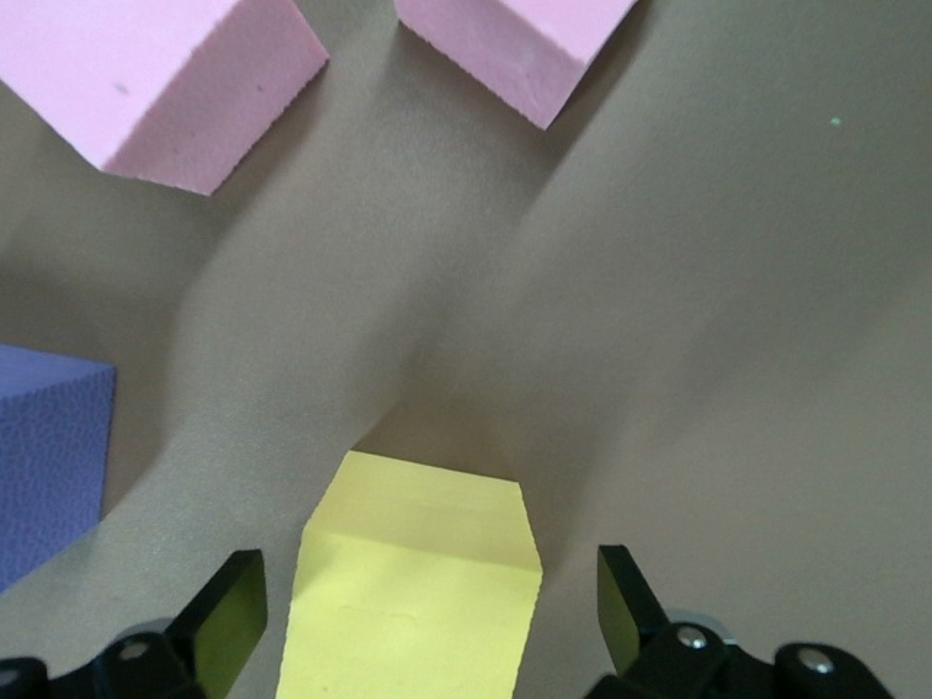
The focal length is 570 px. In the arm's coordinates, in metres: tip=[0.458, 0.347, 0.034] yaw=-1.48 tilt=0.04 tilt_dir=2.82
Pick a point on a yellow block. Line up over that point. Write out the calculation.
Yellow block: pixel (417, 584)
Going straight down, the gripper lands at: (432, 556)
Offset right in the image ≈ -0.001 m
Offset up in the image ≈ 0.007 m, after correcting for the viewing angle (in raw pixels, the point is below the landing spot)
Image right, in the arm's axes = (cos(yaw), sin(yaw)) = (cos(-1.48), sin(-1.48)) = (0.091, -0.996)
Image up, in the arm's axes = (-sin(yaw), cos(yaw)) = (0.996, 0.091)
Move = offset right × image right + offset up × image up = -0.001 × (0.091, -0.996) + 0.007 × (0.996, 0.091) = (0.007, 0.002) m
Target = tip + move = (0.458, 0.347) + (0.007, 0.002) = (0.465, 0.349) m
Length of the move = √(0.007² + 0.002²) = 0.007 m
Already lined up (within 0.02 m)? 0.007 < 0.02, so yes
